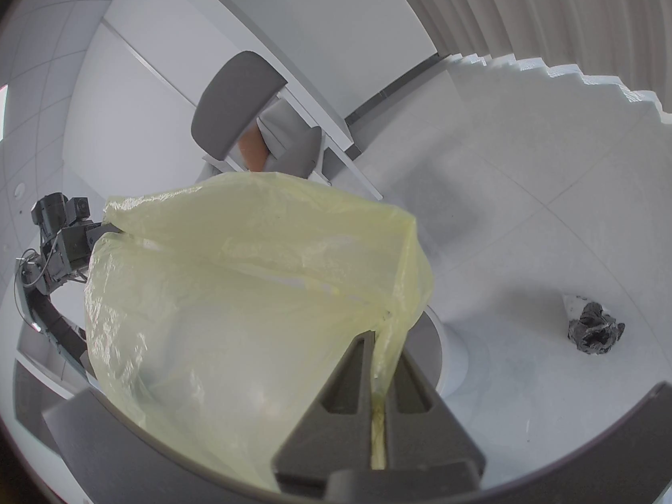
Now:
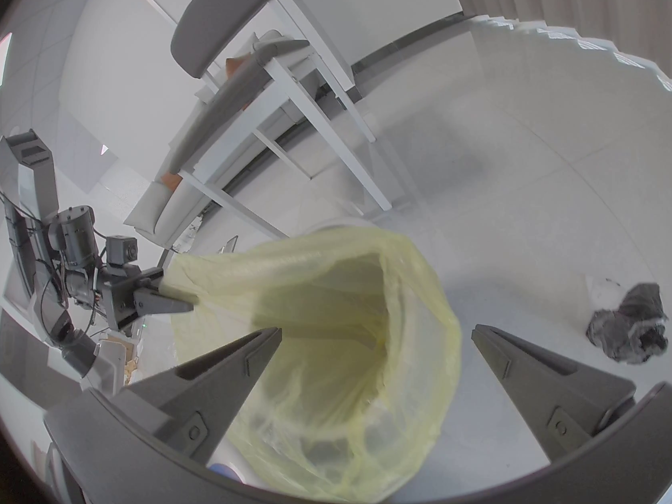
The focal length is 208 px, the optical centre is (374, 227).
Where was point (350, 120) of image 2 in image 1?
[353, 178]
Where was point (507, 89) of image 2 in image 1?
[489, 138]
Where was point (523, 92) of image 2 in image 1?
[502, 140]
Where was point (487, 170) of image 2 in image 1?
[480, 220]
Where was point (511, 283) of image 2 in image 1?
[507, 309]
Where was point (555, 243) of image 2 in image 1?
[537, 274]
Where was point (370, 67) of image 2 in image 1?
[363, 116]
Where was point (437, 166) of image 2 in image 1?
[440, 220]
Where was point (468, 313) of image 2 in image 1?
[479, 335]
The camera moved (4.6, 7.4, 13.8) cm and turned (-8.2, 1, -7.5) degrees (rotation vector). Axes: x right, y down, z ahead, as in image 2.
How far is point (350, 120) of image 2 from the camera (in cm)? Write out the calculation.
Same point in image 1: (353, 178)
Lens distortion: too large to triangulate
Depth by eye: about 103.7 cm
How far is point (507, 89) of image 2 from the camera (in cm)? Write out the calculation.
Same point in image 1: (489, 138)
Lens distortion: too large to triangulate
Depth by eye: about 55.7 cm
